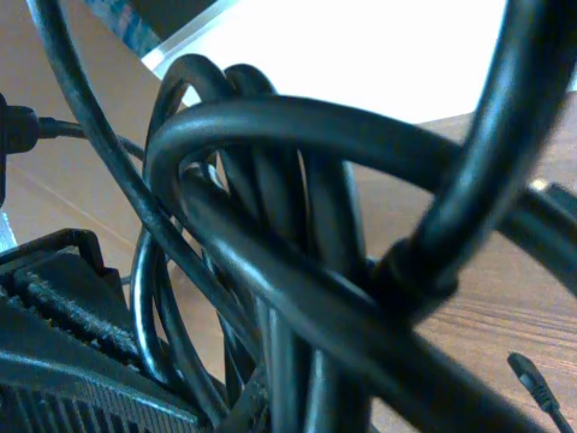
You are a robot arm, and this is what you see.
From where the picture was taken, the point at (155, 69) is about 103.7 cm away.
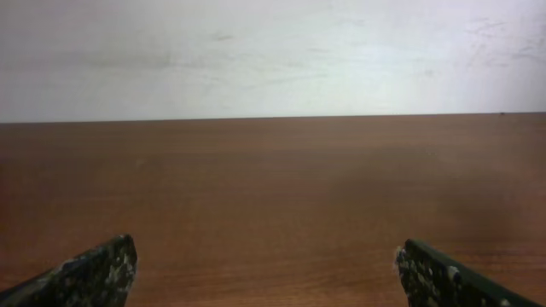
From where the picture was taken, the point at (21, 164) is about 44.8 cm away.
